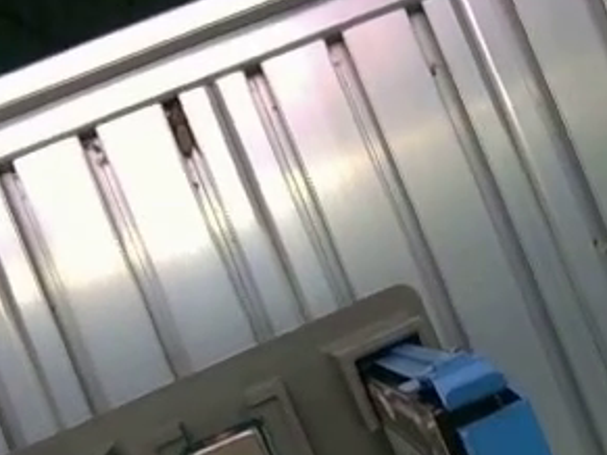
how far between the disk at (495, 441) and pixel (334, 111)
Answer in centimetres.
Around 20.4 centimetres.
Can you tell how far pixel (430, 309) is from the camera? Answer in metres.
Roughly 0.374 metres from the viewpoint.
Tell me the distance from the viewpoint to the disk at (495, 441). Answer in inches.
About 8.3 inches from the camera.
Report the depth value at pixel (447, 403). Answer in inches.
Looks like 8.2 inches.
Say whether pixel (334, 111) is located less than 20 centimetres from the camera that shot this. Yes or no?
no
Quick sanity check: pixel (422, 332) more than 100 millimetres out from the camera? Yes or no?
yes
